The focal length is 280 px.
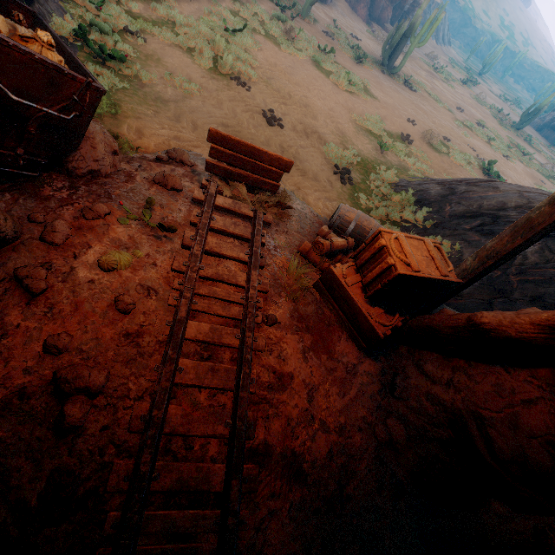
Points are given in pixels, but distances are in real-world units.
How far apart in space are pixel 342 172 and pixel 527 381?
18.5ft

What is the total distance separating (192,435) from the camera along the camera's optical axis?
2.39 meters

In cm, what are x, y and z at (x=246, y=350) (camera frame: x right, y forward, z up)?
(-32, 288, -76)

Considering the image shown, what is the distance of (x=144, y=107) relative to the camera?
16.8 ft

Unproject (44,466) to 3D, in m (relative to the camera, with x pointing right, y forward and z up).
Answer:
(-1.65, 1.96, -1.34)

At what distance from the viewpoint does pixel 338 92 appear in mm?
10414

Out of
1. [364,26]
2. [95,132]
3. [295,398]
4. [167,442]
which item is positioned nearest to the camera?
[167,442]

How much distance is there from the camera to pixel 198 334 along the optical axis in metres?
2.86

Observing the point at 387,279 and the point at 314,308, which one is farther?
the point at 314,308

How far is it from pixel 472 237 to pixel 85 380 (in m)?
6.20

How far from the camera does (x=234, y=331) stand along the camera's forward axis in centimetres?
303

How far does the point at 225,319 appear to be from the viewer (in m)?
3.12

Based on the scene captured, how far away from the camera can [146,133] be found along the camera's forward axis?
4.66m

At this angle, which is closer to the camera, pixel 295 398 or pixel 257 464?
pixel 257 464

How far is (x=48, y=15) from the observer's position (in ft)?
15.8

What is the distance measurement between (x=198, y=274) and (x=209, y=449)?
175 centimetres

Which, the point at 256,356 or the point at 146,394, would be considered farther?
the point at 256,356

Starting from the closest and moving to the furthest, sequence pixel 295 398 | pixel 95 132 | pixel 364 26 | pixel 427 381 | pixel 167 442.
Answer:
pixel 167 442, pixel 295 398, pixel 427 381, pixel 95 132, pixel 364 26

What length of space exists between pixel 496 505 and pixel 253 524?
2048mm

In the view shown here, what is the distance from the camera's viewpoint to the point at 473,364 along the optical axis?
301 centimetres

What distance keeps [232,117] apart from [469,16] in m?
74.0

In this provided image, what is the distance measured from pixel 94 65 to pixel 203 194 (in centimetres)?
363

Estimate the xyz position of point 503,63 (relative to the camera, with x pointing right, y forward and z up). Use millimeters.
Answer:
(44901, 55156, 42488)
